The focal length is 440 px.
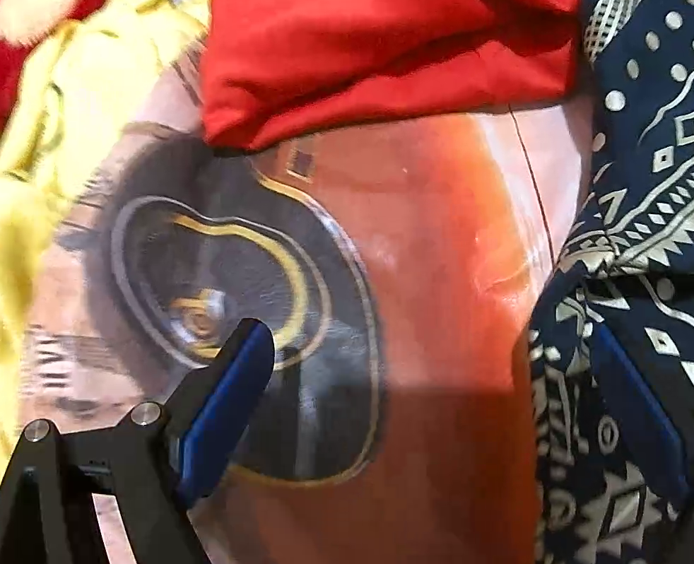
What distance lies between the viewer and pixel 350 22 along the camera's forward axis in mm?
162

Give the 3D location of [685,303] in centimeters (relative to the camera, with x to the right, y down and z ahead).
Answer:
(11.2, 1.2, 11.4)

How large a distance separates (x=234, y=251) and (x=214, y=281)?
1.5 cm

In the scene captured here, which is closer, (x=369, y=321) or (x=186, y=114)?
(x=369, y=321)

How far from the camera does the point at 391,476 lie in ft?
0.430

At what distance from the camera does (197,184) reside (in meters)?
0.190

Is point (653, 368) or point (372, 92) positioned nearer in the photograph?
point (653, 368)

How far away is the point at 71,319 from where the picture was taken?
143 mm

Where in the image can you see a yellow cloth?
[6, 190]

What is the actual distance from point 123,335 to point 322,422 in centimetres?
8.0

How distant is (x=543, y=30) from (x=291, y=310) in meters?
0.168

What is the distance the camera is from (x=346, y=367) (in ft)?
0.478

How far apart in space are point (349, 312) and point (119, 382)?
9.2 cm

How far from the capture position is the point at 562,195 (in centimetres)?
16.5

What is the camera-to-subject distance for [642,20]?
12.0 centimetres

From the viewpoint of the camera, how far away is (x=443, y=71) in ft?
0.597

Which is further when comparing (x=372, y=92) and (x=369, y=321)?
(x=372, y=92)

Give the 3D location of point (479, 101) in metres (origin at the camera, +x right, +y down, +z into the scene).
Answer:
(0.062, -0.085, 0.186)
